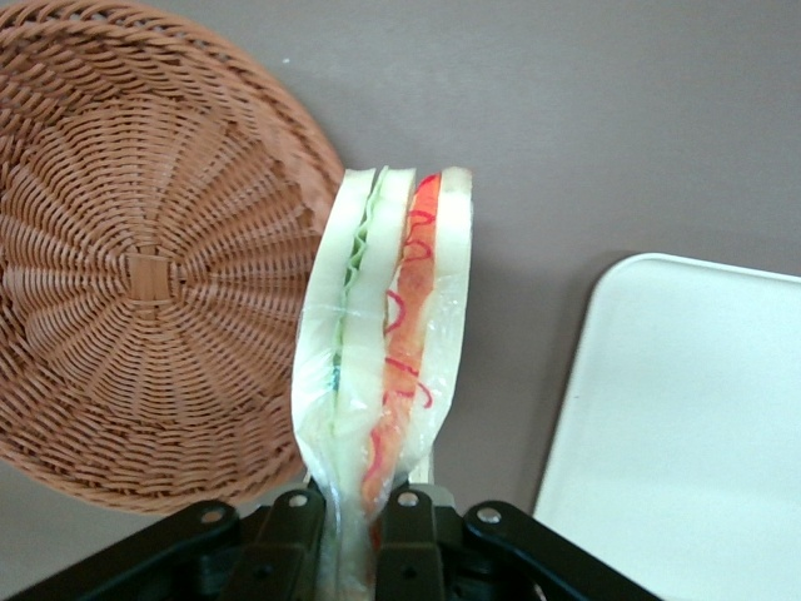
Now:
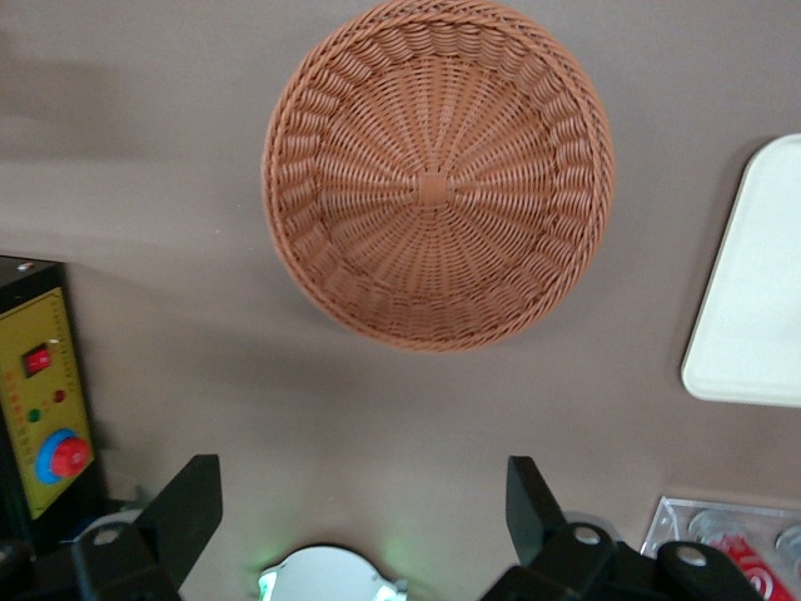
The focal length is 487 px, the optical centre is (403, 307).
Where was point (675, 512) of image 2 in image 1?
out of view
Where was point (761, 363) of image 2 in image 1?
[629, 558]
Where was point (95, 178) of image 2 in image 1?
out of view
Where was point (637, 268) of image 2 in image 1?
[452, 412]
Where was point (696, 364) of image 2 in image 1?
hidden
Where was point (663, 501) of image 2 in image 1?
out of view
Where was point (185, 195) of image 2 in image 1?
out of view
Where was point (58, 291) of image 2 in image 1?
out of view
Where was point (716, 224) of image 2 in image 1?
[556, 362]
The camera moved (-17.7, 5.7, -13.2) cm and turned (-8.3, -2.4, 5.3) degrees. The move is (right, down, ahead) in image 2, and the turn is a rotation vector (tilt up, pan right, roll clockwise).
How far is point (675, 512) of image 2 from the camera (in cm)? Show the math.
Same point in image 1: out of view, so can't triangulate
Depth ~ 58.3 cm
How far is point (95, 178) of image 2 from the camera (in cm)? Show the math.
Same point in image 1: out of view, so can't triangulate
Depth ~ 47.4 cm
